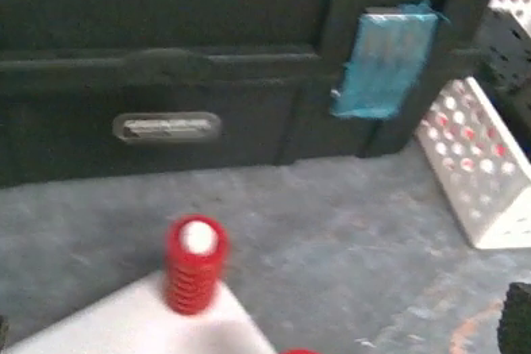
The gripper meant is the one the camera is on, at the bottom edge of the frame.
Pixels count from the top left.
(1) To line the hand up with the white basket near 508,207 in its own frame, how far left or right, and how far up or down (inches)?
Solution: 6.0 to the right, 3.8 down
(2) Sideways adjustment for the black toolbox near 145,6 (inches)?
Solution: 2.2 to the left
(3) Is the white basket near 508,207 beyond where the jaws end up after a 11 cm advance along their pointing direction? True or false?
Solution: true
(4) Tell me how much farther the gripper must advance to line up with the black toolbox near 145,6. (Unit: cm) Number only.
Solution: 19.7
